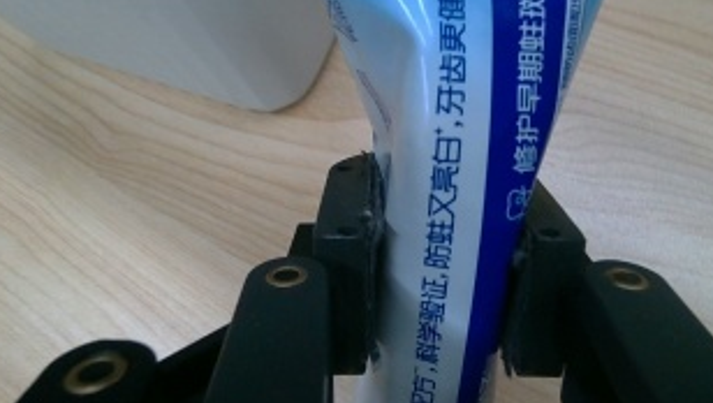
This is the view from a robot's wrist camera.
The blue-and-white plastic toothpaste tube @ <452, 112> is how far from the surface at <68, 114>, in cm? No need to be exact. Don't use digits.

twenty-one centimetres

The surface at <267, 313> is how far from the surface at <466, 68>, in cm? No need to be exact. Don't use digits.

four centimetres

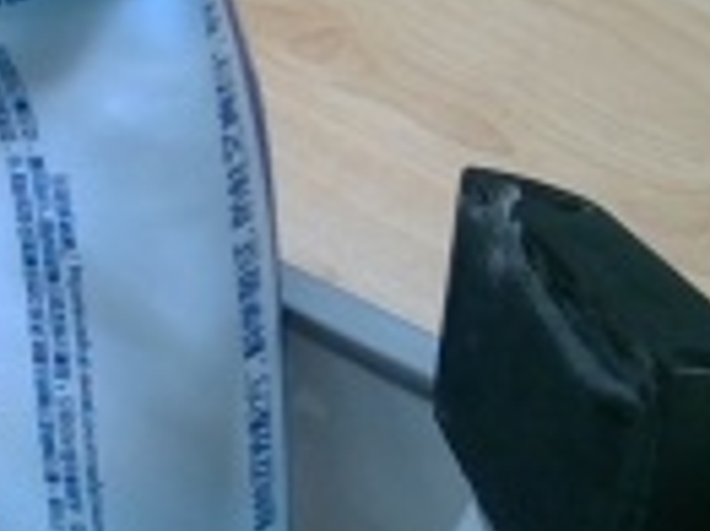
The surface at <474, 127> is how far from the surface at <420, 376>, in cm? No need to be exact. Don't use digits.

seventeen centimetres

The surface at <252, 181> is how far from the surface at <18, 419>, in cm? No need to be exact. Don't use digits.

four centimetres

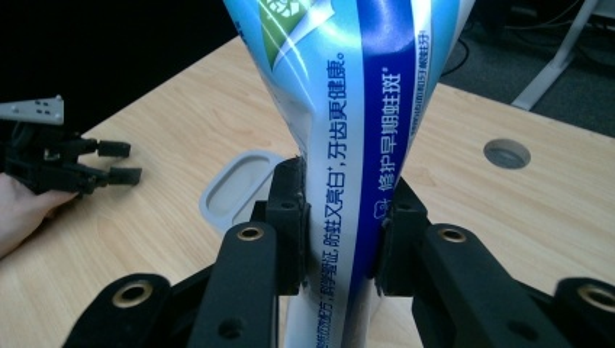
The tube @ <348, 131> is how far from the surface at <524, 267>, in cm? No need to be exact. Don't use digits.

thirty-one centimetres

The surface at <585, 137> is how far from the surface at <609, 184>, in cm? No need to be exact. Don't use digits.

seven centimetres

